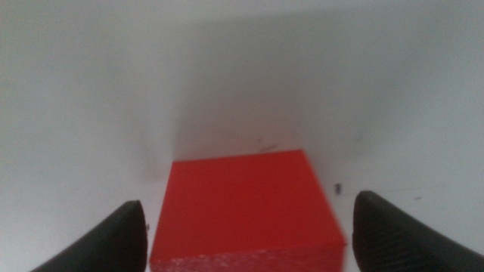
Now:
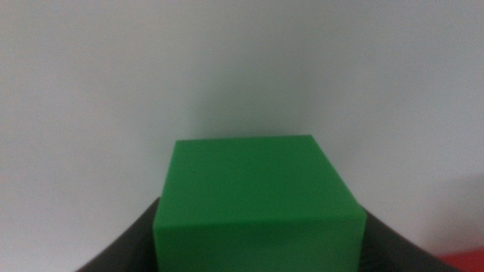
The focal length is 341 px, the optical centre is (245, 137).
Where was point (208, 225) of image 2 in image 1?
moved
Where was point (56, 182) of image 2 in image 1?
out of view
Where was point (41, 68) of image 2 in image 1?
out of view
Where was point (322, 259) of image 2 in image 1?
out of view
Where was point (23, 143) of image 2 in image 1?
out of view
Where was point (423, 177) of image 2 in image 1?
[148, 38]
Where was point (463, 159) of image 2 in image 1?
[209, 11]
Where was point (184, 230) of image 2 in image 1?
moved
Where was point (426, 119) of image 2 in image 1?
out of view
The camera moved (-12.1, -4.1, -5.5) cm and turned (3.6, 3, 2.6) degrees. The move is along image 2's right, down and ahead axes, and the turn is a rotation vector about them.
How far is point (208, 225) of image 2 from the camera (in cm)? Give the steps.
In image 1: it moved, so can't triangulate
Estimated depth ≈ 8.6 cm
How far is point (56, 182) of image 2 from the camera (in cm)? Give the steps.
In image 1: out of view, so can't triangulate
Estimated depth ≈ 13.7 cm
